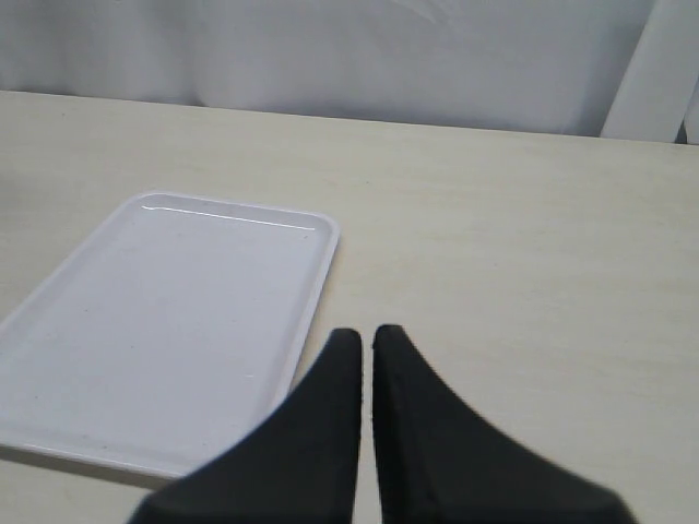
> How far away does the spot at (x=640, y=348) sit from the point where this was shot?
0.376 metres
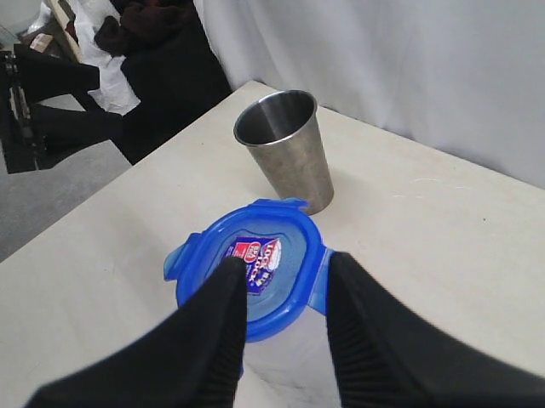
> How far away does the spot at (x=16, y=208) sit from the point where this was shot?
2.454 metres
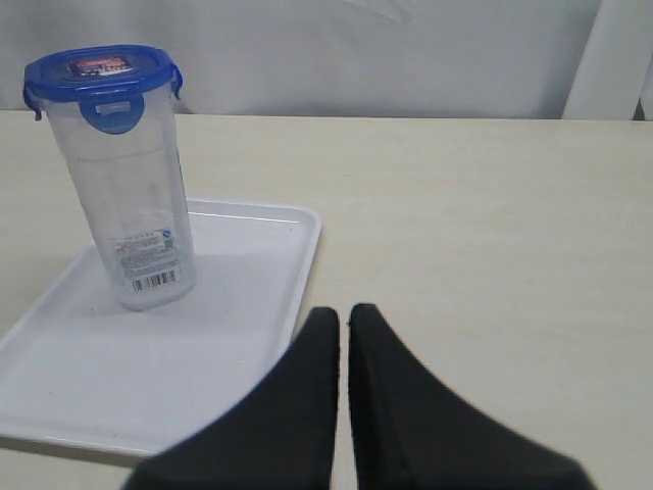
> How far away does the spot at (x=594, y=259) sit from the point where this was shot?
0.429 metres
